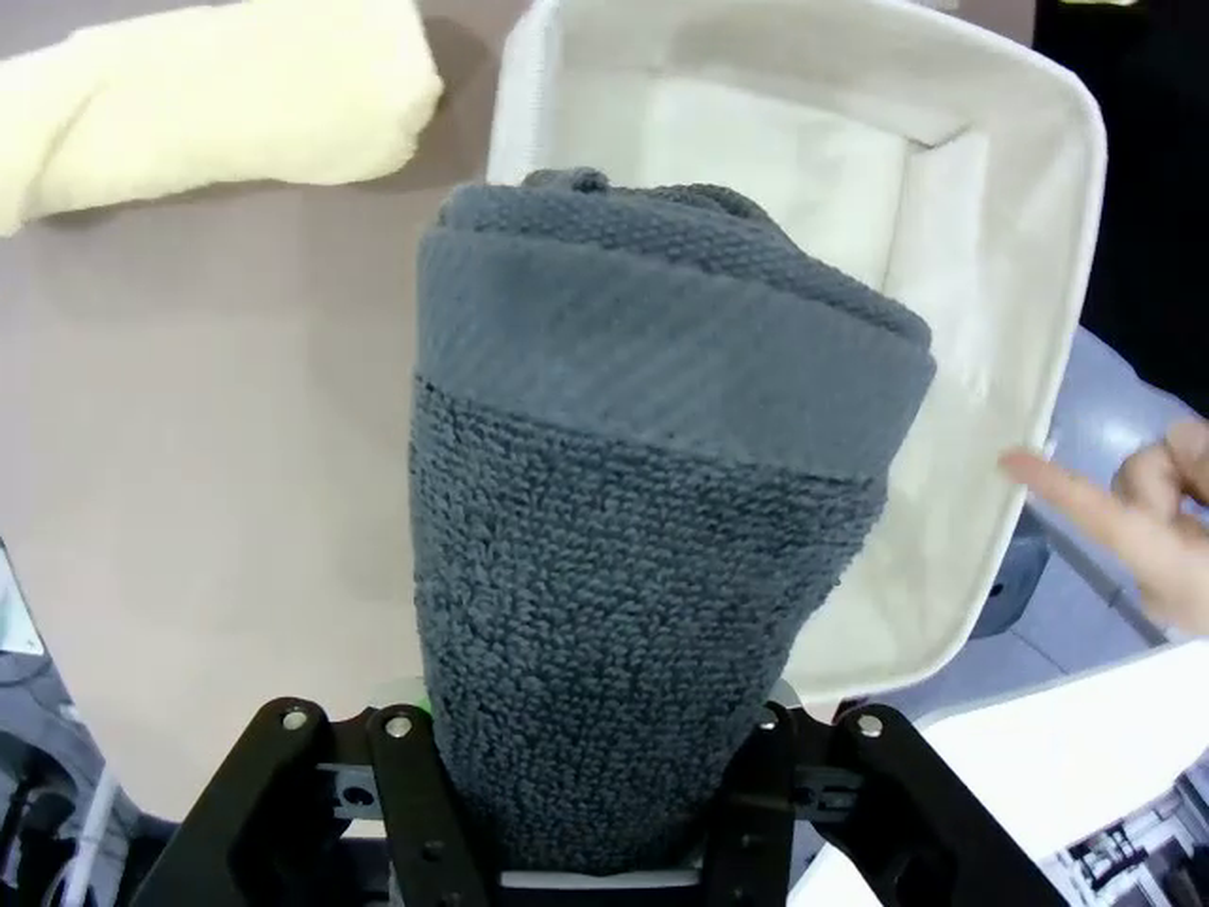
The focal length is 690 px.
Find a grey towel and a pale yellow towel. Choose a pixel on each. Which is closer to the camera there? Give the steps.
Grey towel: at (665, 405), depth: about 7.7 cm
Pale yellow towel: at (267, 89), depth: about 18.1 cm
Depths: 7.7 < 18.1
Closer: grey towel
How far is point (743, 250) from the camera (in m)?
0.07
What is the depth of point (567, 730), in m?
0.09
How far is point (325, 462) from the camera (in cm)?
32.1
